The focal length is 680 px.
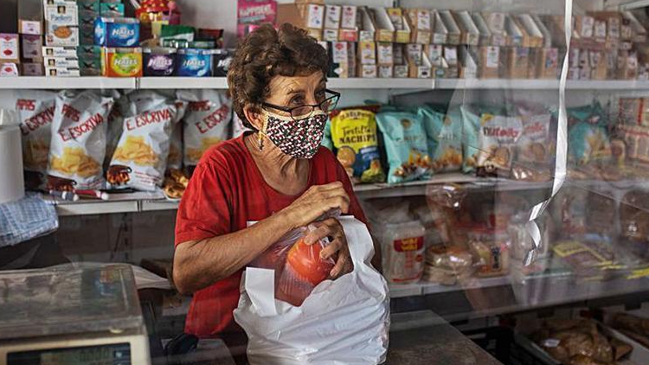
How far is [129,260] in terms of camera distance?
2.46 m

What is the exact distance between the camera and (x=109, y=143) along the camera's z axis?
7.78 ft

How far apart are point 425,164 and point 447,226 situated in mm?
259

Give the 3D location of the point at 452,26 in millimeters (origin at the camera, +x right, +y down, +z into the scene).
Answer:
(512, -627, 2732)

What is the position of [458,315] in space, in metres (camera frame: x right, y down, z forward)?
(0.48, 0.48, 2.44)

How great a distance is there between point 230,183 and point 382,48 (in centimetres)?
130

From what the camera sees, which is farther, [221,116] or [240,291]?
[221,116]

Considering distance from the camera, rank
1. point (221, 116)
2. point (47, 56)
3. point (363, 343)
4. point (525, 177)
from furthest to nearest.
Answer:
point (221, 116)
point (47, 56)
point (525, 177)
point (363, 343)

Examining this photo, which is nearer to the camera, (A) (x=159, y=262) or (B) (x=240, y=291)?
(B) (x=240, y=291)

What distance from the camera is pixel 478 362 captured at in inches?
47.7

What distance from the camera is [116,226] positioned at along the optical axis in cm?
247

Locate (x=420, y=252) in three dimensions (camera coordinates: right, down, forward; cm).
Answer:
(36, 27, 259)

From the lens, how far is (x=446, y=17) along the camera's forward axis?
9.03ft

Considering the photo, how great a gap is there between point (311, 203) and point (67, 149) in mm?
1247

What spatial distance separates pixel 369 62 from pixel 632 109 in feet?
3.74

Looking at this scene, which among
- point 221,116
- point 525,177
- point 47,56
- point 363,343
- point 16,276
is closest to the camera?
point 16,276

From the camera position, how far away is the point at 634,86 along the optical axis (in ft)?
5.29

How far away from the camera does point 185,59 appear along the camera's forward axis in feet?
7.47

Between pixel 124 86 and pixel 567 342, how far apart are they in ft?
6.10

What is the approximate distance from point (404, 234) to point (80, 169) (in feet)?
3.87

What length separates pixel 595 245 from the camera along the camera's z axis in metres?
2.62

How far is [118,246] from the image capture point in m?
2.47

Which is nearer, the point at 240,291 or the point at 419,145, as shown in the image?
the point at 240,291
